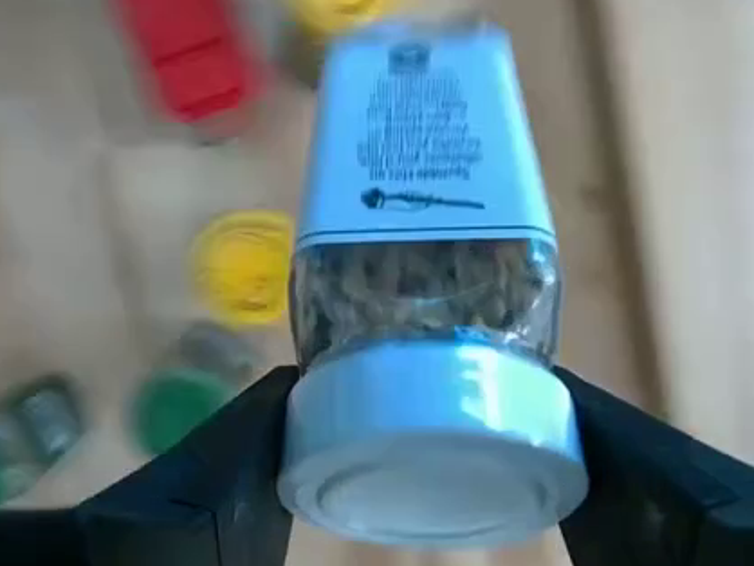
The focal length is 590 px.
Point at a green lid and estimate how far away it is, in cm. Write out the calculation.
Pixel: (183, 395)
Edge pixels: (136, 431), (208, 373)
Span in pixels = √((208 - 136)² + (431 - 373)²) = 92 px
Actual span ≈ 3.6 cm
Distance from the camera = focal length × actual span / span in pixels = 590 × 3.6 / 92 = 23.1 cm
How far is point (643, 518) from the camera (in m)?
0.069
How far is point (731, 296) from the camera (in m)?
0.333
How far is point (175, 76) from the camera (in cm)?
25.1
